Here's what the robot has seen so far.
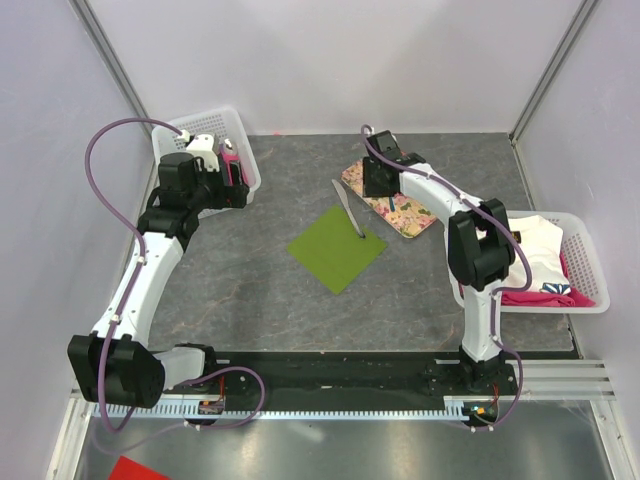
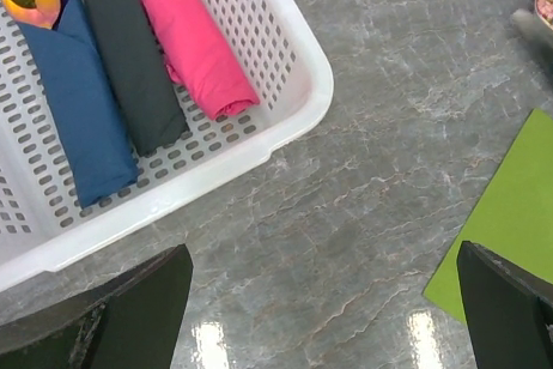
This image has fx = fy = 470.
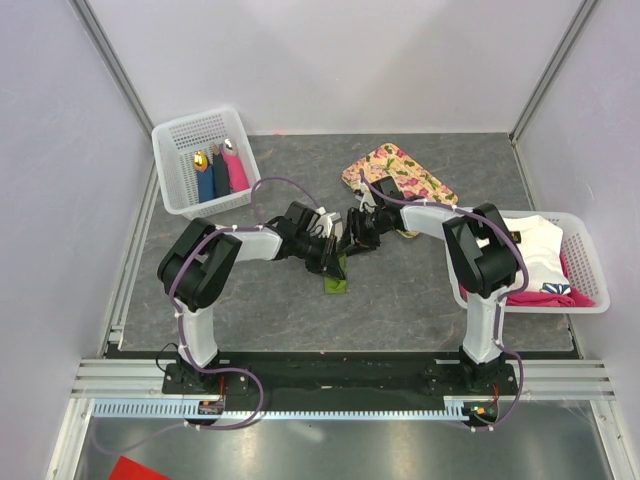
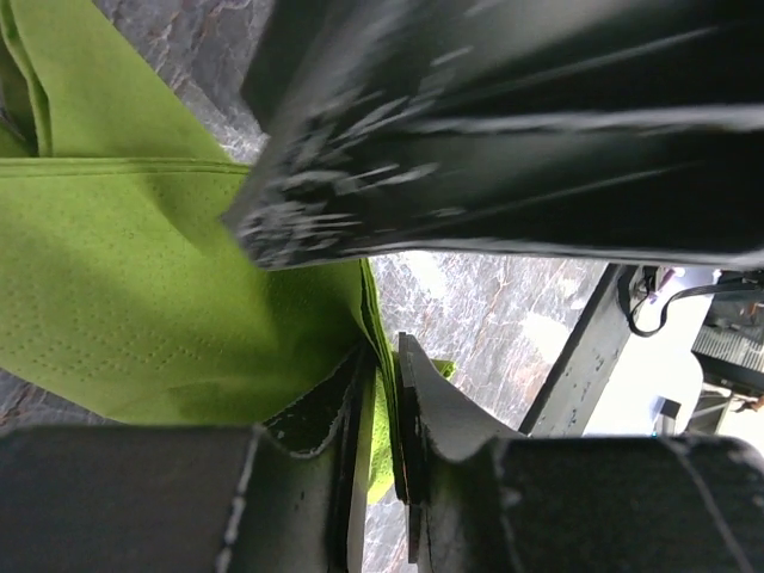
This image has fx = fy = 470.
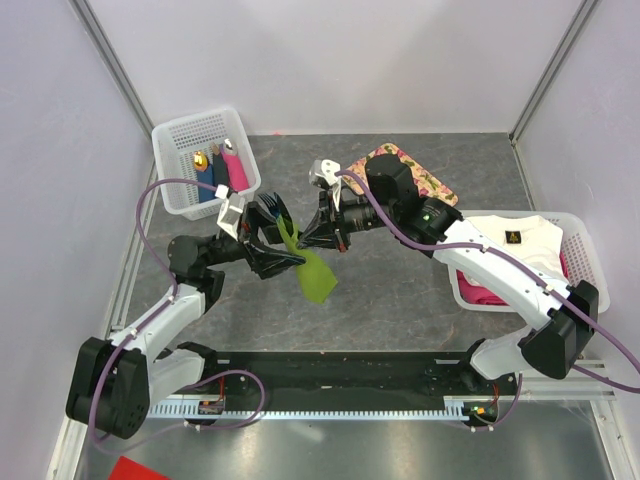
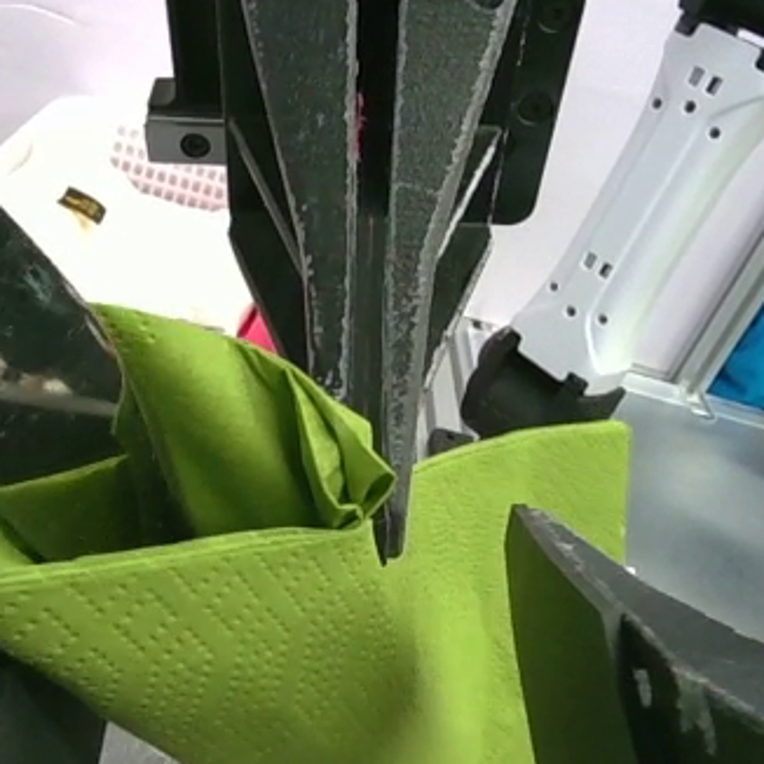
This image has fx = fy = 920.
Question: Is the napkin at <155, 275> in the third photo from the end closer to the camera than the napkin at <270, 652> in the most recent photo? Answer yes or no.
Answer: yes

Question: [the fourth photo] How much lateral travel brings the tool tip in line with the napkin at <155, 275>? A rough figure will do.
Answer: left: 4 cm

